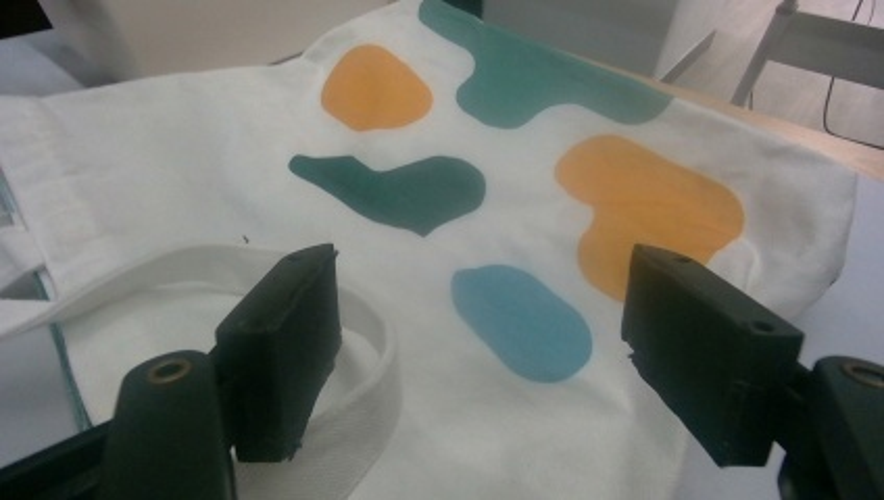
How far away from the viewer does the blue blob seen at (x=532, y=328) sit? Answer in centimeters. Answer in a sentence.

From the viewpoint of this photo, the blue blob seen at (x=532, y=328) is 20.4cm away.

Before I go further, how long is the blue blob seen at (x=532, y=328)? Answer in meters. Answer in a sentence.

The maximum extent of the blue blob seen at (x=532, y=328) is roughly 0.068m.

